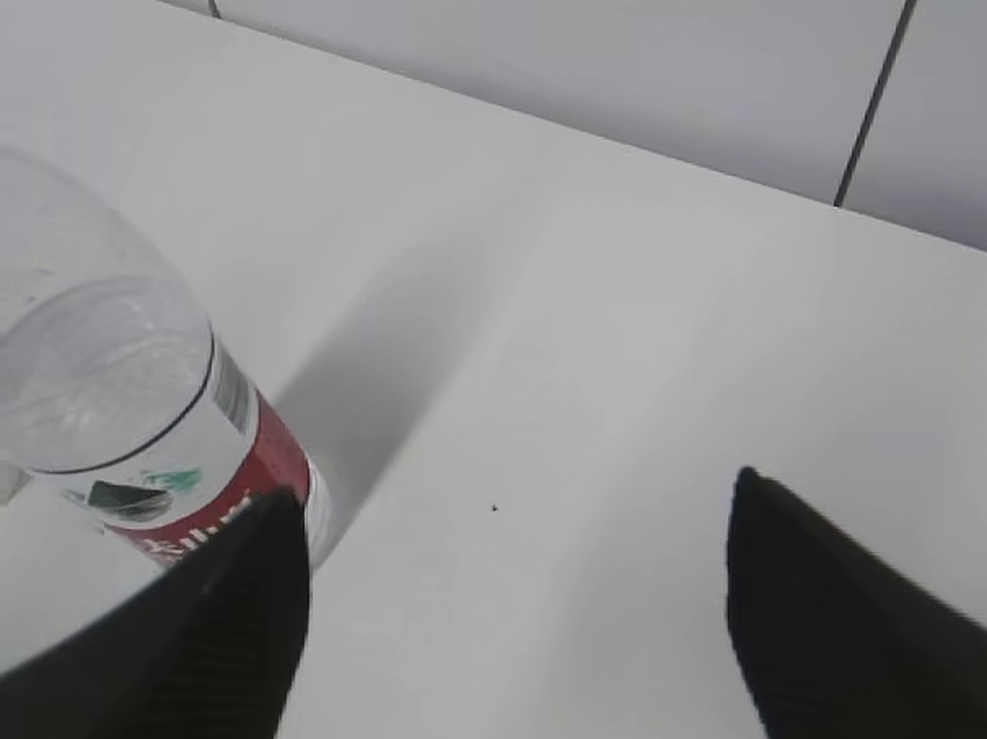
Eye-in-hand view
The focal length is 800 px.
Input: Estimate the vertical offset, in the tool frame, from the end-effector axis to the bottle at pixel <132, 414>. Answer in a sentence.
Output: It's 0.022 m down.
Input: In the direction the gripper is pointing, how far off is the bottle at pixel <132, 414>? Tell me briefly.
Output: Around 0.081 m forward.
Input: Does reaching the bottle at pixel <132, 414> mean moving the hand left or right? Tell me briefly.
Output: Left, judging by the image.
